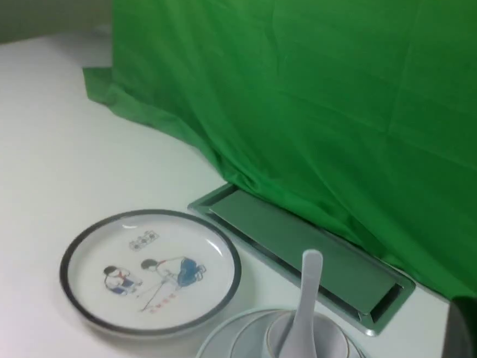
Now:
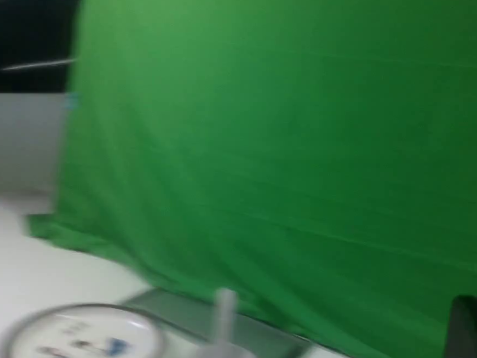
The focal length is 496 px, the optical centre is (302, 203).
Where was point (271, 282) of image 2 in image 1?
[367, 198]
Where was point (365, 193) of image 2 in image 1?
out of view
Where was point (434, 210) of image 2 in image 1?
out of view
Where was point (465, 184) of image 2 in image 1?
out of view
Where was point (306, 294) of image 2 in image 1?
[409, 220]
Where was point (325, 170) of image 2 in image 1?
[461, 68]
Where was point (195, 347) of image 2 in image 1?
[274, 274]
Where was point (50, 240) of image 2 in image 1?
[113, 108]
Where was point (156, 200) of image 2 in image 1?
[231, 77]
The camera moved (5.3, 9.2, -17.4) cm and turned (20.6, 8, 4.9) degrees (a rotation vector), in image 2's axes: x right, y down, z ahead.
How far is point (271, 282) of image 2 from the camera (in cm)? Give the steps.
Match in image 1: (367, 198)
Lens distortion: small
Without the rotation = (367, 198) rotated by (-20.6, -8, -4.9) degrees = (306, 380)
Disparity in y = 380 - 282 = 98 px
Pixels from centre = 380 - 203 = 177 px
Depth = (focal length · move down - pixels from centre · move ahead) / disparity = (496 · 9.2 - 177 · (-17.4)) / 98 = (4563.2 - (-3079.8)) / 98 = 7643 / 98 = 78.0 cm
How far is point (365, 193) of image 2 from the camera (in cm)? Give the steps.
Match in image 1: out of view, so can't triangulate
Estimated depth ≈ 70.6 cm
